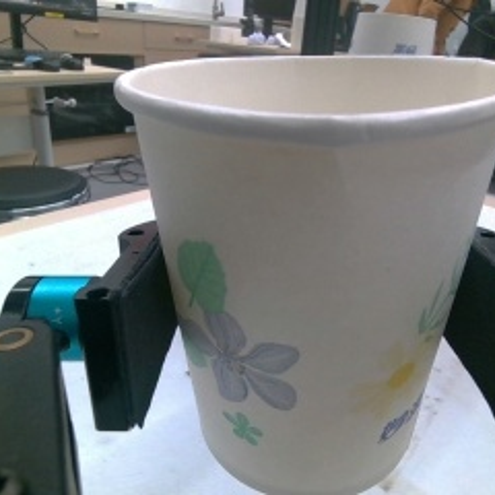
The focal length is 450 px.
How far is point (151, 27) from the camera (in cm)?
259.4
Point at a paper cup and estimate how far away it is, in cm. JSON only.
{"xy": [388, 34], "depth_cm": 28.9}
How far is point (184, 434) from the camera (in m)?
0.222
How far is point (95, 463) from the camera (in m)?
0.202
